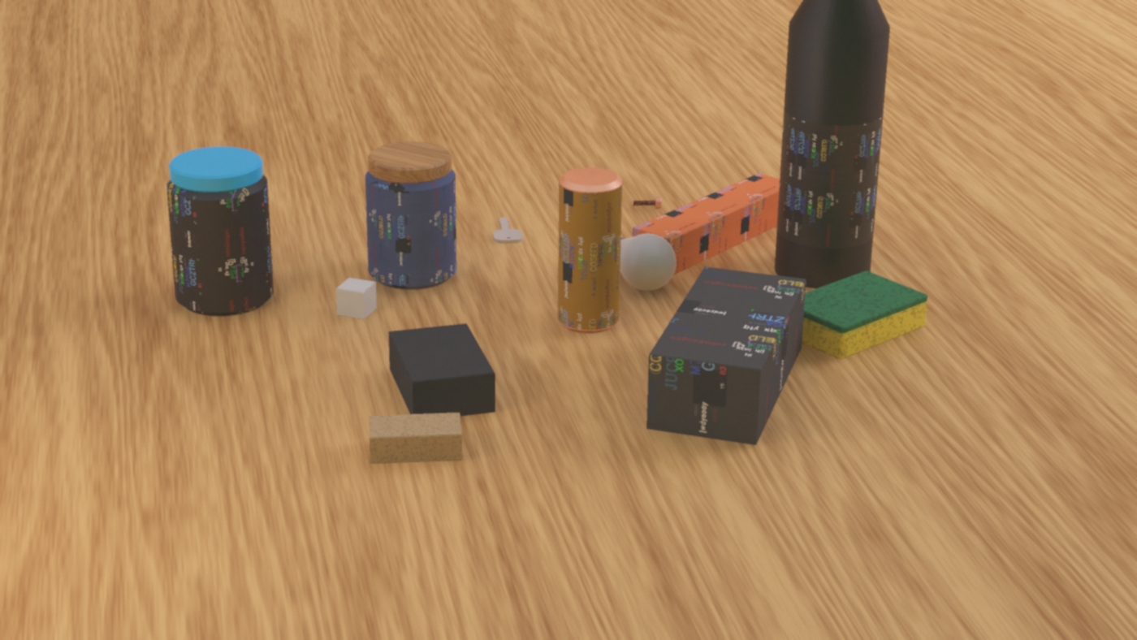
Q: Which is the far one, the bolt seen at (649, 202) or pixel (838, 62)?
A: the bolt seen at (649, 202)
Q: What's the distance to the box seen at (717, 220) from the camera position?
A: around 1.81 meters
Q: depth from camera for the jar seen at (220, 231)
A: around 1.65 meters
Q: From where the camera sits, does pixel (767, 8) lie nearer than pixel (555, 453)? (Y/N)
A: N
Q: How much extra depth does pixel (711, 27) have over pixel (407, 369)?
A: around 1.04 meters
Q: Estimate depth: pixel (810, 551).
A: around 1.34 meters
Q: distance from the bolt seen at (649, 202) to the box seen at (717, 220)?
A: around 0.14 meters
